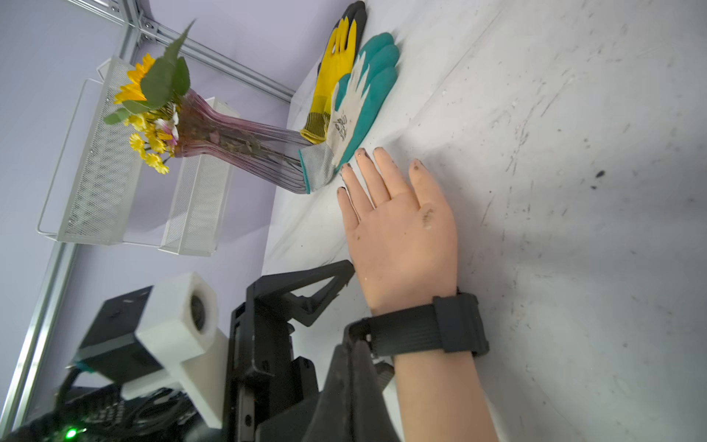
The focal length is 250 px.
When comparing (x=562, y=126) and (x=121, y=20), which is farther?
(x=121, y=20)

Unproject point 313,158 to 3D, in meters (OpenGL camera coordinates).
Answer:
(-0.056, 0.085, -0.392)

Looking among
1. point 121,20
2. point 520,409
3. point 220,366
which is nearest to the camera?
point 520,409

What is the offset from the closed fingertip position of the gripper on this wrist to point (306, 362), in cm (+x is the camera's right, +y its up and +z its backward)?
(-3.6, -6.1, -10.9)

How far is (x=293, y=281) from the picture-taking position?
0.198 m

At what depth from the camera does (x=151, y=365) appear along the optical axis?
0.384 ft

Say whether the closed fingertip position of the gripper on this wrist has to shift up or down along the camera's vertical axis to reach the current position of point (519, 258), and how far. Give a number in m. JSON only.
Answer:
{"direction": "up", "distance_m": 0.027}

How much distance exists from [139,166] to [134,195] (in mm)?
62

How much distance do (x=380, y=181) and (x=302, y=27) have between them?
0.509 meters

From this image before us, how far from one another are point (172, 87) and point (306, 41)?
0.387 meters

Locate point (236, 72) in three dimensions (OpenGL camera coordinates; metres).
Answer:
(-0.316, 0.379, -0.698)

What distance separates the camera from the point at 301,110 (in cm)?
63.4

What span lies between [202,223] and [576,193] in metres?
0.593

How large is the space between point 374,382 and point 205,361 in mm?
122

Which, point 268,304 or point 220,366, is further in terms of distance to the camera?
point 268,304

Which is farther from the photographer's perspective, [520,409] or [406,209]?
[406,209]

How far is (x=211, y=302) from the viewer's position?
144mm

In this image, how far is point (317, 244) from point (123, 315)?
0.294 m

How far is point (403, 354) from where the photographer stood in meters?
0.142

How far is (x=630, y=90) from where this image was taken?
0.122m

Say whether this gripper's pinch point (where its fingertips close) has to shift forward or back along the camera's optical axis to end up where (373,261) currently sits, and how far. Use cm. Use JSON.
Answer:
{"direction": "forward", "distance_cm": 9.1}

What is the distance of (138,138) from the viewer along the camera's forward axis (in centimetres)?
31.6

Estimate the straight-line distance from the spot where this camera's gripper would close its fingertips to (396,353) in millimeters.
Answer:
58

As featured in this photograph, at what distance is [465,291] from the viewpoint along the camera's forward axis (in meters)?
0.174

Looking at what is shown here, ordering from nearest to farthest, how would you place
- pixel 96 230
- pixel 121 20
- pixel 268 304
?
pixel 268 304 → pixel 96 230 → pixel 121 20

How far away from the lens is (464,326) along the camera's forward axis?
13.4 centimetres

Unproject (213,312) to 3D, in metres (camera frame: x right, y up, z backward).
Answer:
(-0.078, -0.052, -0.143)
